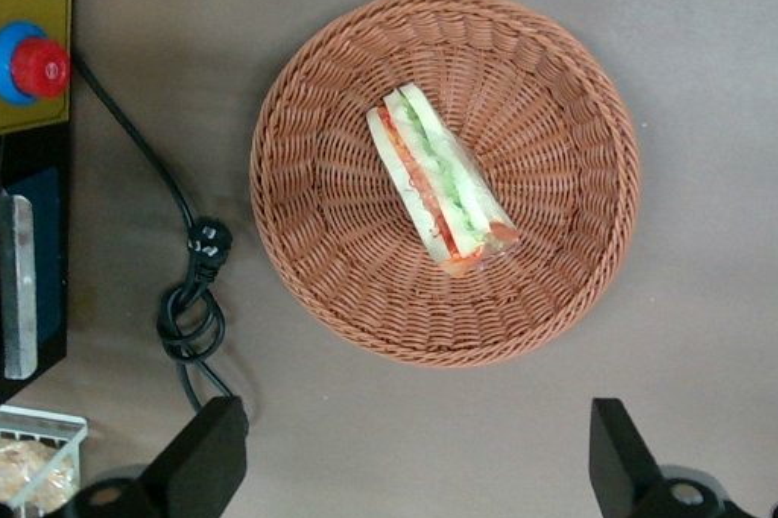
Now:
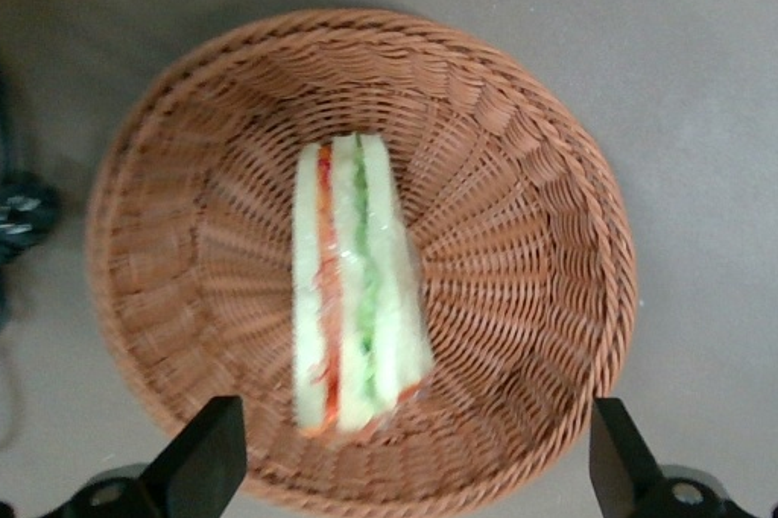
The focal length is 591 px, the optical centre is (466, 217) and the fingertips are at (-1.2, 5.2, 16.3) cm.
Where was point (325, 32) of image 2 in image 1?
[351, 28]
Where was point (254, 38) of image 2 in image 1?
[310, 53]
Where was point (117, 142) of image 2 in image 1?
[255, 157]
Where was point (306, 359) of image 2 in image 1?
[425, 228]
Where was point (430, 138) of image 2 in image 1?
[446, 71]
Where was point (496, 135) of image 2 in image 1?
[488, 50]
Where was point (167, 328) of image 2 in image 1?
[330, 277]
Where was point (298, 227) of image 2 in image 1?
[385, 158]
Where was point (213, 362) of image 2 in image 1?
[367, 292]
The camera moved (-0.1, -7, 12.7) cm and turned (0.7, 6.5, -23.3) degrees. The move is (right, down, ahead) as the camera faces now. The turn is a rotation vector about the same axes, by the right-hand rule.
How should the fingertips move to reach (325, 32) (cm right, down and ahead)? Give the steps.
Match in image 1: (351, 28)
Lens distortion: small
Corrected for the turn = (351, 28) rotated by (-0.7, -6.5, 23.3) degrees = (367, -12)
Parallax in y = -12 - 32 = -44 px
Pixels from centre = -12 - 217 = -229 px
Depth = (focal length * move down - pixels from centre * move ahead) / parallax = (591 * (-7) - (-229) * 12.7) / (-44) = (-4137 - (-2908.3)) / (-44) = -1228.7 / (-44) = 27.9 cm
Right of the camera = (x - centre x) * depth / focal length = (325 - 466) * 27.9 / 591 = -6.7 cm
Down from the camera = (y - centre y) * depth / focal length = (32 - 217) * 27.9 / 591 = -8.7 cm
Offset = (right, down, depth) - fingertips = (-6.7, -8.7, 27.9) - (-1.2, 5.2, 16.3) = (-5.5, -13.9, 11.6) cm
Between the fingers? no
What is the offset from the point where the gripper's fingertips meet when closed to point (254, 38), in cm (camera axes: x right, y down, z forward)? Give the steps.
Match in image 1: (310, 53)
Lens distortion: small
Corrected for the turn = (310, 53) rotated by (-0.7, -6.5, 23.3) degrees = (318, -7)
Parallax in x = 318 - 254 = 64 px
Pixels from centre = 318 - 466 = -148 px
Depth = (focal length * move right - pixels from centre * move ahead) / parallax = (591 * (-0.1) - (-148) * 12.7) / 64 = (-59.1 - (-1879.6)) / 64 = 1820.5 / 64 = 28.4 cm
Right of the camera = (x - centre x) * depth / focal length = (254 - 466) * 28.4 / 591 = -10.2 cm
Down from the camera = (y - centre y) * depth / focal length = (38 - 217) * 28.4 / 591 = -8.6 cm
Offset = (right, down, depth) - fingertips = (-10.2, -8.6, 28.4) - (-1.2, 5.2, 16.3) = (-9.0, -13.8, 12.1) cm
Between the fingers? no
